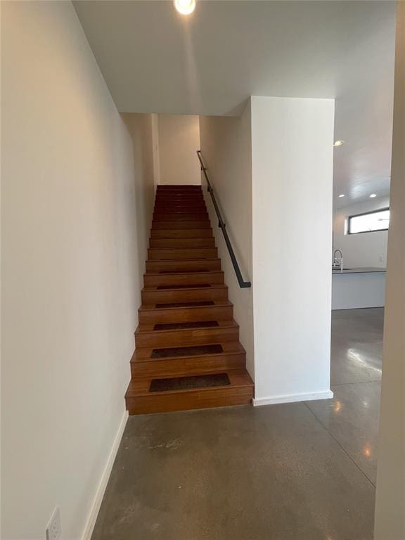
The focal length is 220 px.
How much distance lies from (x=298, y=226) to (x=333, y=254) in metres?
5.65

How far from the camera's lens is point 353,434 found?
61.6 inches

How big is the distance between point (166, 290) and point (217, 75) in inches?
78.8

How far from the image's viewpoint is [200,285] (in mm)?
2926

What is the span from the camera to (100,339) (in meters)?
1.30

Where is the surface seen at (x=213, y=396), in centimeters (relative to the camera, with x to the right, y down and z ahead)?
(9, 104, 183)

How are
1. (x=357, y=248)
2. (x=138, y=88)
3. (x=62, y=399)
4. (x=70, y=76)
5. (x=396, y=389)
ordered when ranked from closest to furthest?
(x=396, y=389) < (x=62, y=399) < (x=70, y=76) < (x=138, y=88) < (x=357, y=248)

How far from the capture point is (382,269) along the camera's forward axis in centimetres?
470

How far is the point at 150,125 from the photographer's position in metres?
3.68

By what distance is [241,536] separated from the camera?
101 centimetres

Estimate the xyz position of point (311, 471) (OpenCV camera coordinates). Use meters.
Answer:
(0.63, 1.17, 1.30)

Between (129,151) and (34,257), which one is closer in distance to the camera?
(34,257)

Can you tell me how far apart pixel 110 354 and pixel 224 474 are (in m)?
0.98

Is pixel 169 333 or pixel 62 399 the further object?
pixel 169 333

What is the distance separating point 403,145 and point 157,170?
4.97 metres

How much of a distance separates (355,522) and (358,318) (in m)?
3.73

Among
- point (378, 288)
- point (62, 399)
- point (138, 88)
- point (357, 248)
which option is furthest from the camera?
point (357, 248)

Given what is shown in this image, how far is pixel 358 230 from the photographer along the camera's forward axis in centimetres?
664

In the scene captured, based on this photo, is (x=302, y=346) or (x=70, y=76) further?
(x=302, y=346)

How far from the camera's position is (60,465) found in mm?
848

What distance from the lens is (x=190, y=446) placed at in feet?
4.84

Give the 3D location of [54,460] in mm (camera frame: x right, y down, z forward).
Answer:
(-538, 694, 813)

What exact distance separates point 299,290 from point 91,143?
1.78 metres
